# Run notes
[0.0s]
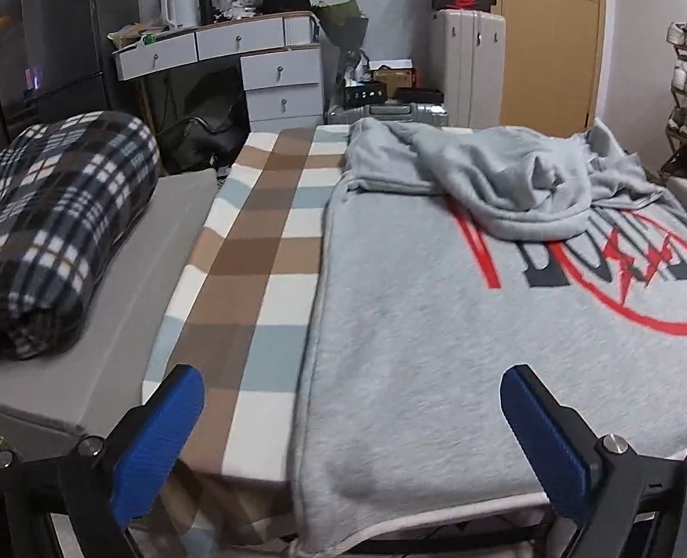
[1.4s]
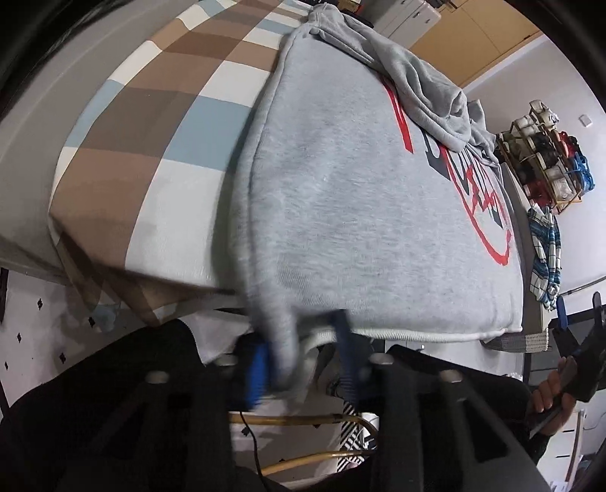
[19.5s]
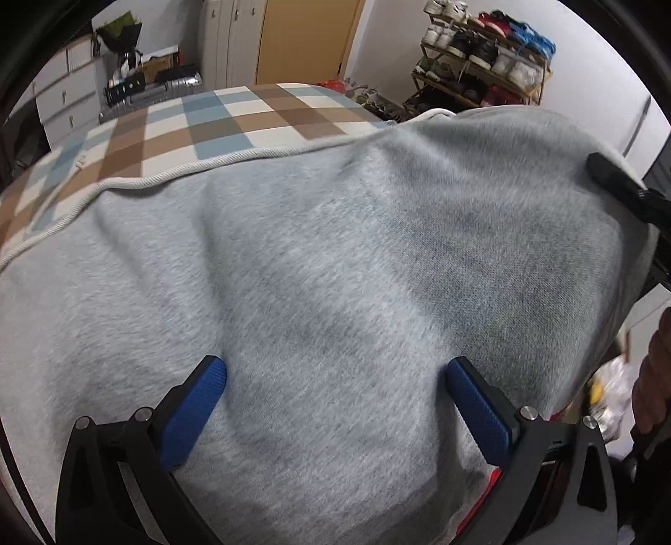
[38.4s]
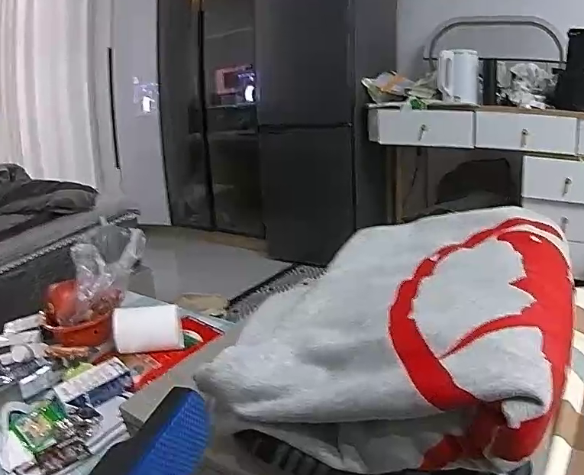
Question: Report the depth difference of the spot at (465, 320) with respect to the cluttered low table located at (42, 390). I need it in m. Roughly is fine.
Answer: -0.3 metres

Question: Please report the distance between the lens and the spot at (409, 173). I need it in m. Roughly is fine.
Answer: 2.1 metres

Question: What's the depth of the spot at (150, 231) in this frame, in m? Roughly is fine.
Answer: 2.5 metres

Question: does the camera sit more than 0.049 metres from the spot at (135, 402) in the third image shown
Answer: Yes

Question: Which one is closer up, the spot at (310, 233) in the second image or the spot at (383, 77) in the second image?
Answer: The spot at (310, 233) in the second image

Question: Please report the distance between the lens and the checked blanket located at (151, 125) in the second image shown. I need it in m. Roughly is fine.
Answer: 0.1 metres

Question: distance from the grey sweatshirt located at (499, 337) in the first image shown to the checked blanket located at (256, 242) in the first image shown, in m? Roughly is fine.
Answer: 0.3 metres

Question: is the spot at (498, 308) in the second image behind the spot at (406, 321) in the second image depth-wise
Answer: Yes

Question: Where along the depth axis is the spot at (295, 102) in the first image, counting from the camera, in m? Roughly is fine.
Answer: 1.5 metres

